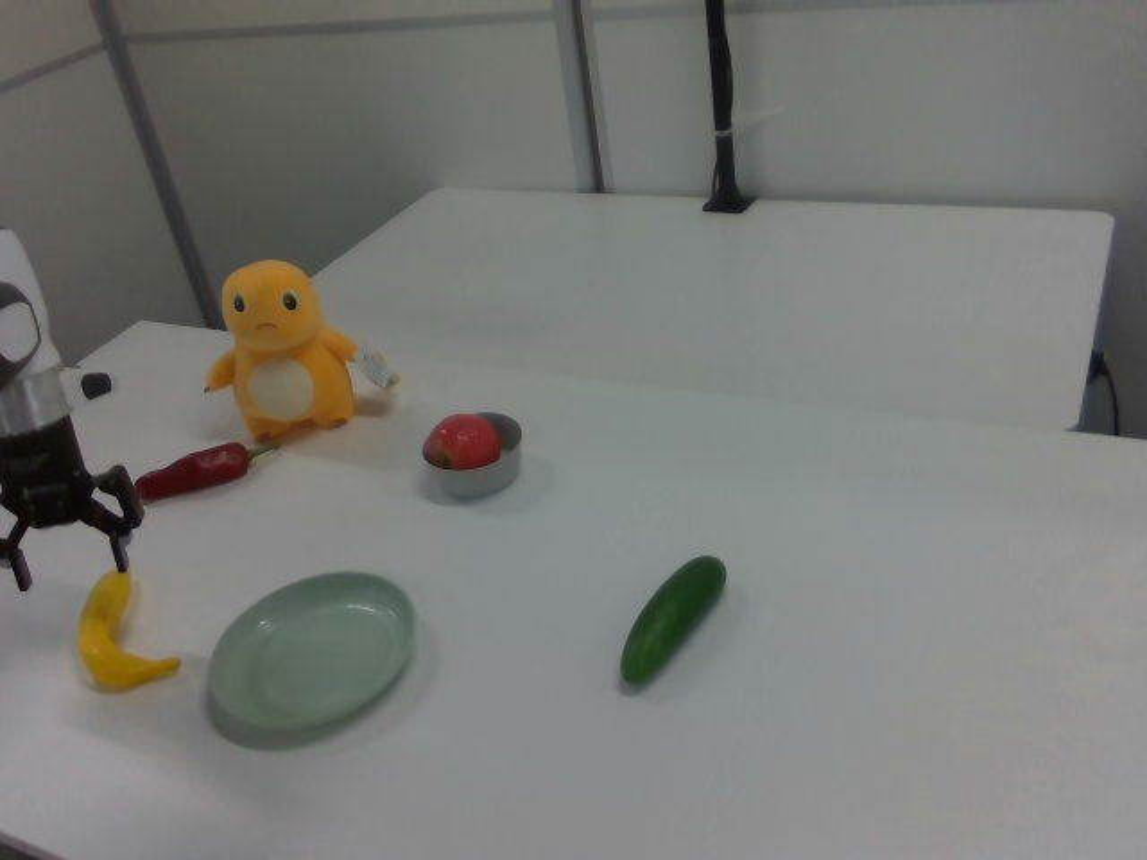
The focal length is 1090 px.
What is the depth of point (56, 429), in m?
1.013
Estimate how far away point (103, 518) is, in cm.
105.3
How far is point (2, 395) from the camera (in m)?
0.966
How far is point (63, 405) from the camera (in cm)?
100.6
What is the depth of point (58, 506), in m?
1.034
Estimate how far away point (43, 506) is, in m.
1.039
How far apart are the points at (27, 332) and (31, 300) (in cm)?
5.7
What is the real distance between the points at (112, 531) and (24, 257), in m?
0.271
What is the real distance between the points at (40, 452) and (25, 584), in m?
0.154
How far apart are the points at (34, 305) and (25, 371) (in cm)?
6.0
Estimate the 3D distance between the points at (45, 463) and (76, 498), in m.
0.054
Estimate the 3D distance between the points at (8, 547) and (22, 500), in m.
0.051
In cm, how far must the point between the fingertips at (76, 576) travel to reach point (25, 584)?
4.5
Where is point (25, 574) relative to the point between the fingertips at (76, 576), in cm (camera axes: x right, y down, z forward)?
-4.3, -0.4, -1.4
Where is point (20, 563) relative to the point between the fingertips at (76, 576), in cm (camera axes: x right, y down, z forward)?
-4.4, -1.5, -2.2
